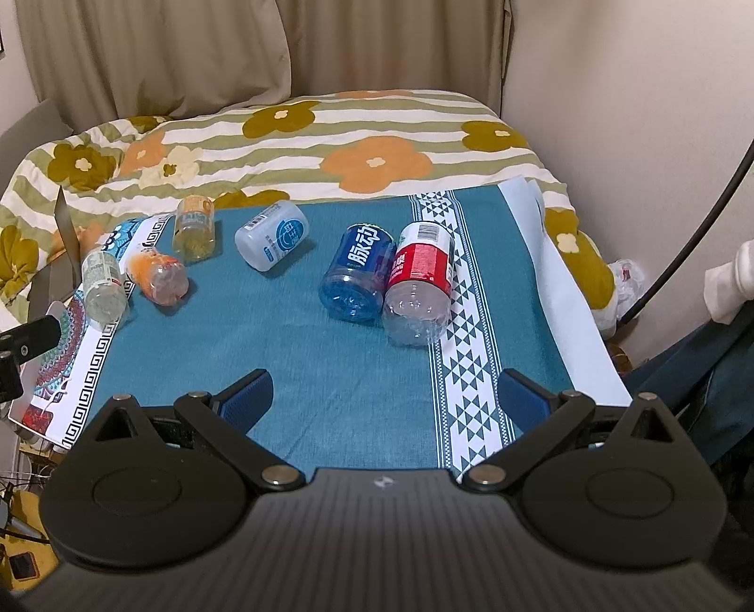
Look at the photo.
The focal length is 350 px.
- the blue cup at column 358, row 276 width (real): 6 centimeters
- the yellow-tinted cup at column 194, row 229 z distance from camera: 40 centimeters
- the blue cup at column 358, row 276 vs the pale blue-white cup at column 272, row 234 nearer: the blue cup
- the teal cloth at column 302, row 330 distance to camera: 36 centimeters
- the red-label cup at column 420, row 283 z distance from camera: 32 centimeters
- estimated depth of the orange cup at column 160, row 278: 35 centimeters
